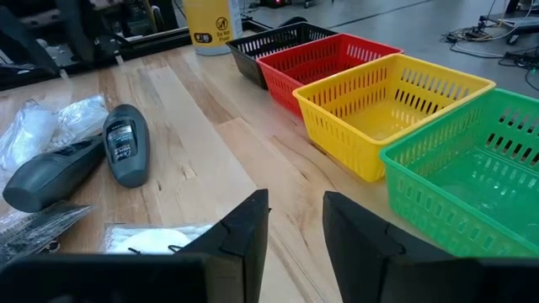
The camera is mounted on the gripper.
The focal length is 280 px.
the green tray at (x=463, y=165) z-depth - 251 mm
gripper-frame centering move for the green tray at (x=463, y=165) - Right: 168 mm and down: 43 mm
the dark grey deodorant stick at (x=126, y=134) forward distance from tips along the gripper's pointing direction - 178 mm
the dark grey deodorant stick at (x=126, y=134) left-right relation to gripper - Left
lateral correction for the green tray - Right
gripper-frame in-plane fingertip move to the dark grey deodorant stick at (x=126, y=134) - Left: 160 mm and down: 26 mm
